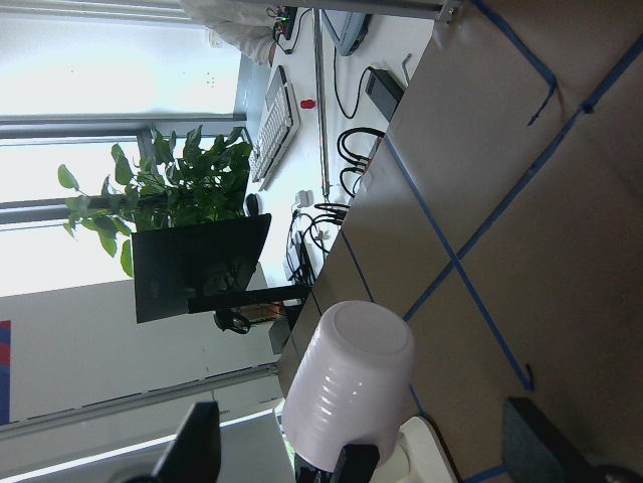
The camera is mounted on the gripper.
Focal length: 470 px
Looking at this photo, what's the depth of point <504, 122>?
(1) 26.1 cm (2) 51.5 cm
2
Do you think point <623, 137> or point <372, 91> is closer to the camera?
(1) point <372, 91> (2) point <623, 137>
2
Say which is nearer to the lens: point <314, 154> or point <528, 132>.
(1) point <314, 154> (2) point <528, 132>
2
Quick check: how far is point <504, 122> from point <623, 137>?
(1) 29.1 cm (2) 3.0 cm (3) 13.6 cm (4) 6.4 cm
3
